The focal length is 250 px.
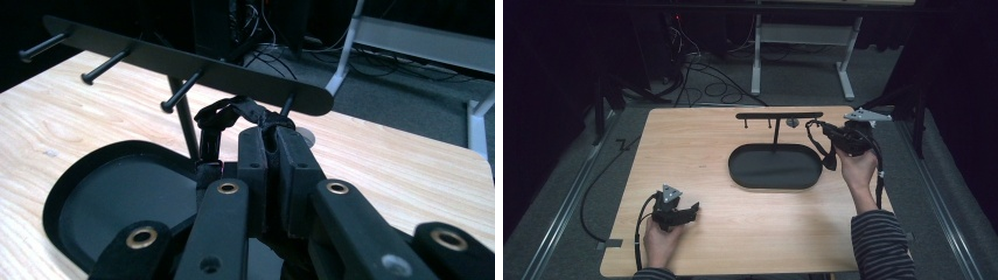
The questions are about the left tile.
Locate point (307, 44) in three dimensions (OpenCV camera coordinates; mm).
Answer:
(463, -726, 1935)

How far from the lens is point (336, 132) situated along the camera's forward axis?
1.283ft

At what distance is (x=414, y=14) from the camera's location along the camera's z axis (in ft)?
4.711

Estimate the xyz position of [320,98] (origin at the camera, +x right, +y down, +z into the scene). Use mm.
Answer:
(45, -25, 154)

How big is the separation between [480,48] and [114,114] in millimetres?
1608

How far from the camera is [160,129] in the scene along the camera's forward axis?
405 mm

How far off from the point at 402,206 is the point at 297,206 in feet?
0.941

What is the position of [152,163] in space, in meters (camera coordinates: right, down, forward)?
(-0.130, 0.033, 0.349)

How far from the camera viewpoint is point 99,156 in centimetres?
34.0

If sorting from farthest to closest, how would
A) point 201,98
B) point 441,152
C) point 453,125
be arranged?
point 453,125 → point 201,98 → point 441,152

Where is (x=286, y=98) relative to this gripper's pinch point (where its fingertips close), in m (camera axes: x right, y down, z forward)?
(0.016, -0.033, 0.049)

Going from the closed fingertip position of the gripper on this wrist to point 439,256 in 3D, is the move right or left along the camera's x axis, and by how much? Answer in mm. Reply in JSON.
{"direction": "right", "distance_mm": 30}

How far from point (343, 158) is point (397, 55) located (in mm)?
1750

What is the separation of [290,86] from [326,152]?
23.0cm

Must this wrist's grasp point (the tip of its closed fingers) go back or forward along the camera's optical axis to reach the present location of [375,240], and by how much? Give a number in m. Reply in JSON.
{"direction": "back", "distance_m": 0.060}

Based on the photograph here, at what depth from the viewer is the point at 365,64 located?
173.6 cm

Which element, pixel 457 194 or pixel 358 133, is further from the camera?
pixel 358 133

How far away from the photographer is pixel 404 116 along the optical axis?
1.372 m

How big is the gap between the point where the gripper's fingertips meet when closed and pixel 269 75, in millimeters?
64

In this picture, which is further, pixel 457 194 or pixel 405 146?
pixel 405 146

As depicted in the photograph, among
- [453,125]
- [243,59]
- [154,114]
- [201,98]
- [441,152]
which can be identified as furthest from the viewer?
[243,59]

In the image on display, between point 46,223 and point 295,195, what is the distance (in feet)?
1.004

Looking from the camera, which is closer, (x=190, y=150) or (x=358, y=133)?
(x=190, y=150)

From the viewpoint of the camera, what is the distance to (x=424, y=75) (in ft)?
5.392

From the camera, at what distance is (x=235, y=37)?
5.429 ft

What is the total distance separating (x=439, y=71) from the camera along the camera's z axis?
5.462ft

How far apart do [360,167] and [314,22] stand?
1.852 meters
